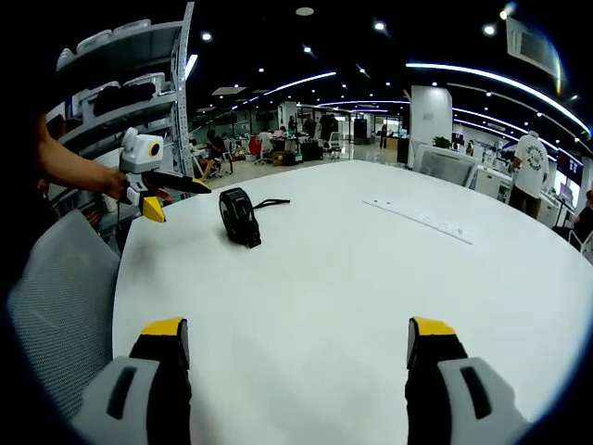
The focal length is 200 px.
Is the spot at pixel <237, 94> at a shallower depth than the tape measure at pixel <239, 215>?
no
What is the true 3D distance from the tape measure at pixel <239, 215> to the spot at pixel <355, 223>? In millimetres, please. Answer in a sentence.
The segment joining the tape measure at pixel <239, 215> and the spot at pixel <355, 223> has a length of 221 millimetres.
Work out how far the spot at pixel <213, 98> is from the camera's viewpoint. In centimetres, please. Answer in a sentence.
In camera coordinates, the spot at pixel <213, 98> has a depth of 471 centimetres.
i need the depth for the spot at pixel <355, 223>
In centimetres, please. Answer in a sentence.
The spot at pixel <355, 223> lies at roughly 38 centimetres from the camera.
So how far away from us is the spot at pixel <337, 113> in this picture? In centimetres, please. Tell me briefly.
The depth of the spot at pixel <337, 113> is 530 centimetres.
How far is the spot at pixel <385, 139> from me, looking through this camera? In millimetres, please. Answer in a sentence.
In camera coordinates, the spot at pixel <385, 139> has a depth of 5010 millimetres.
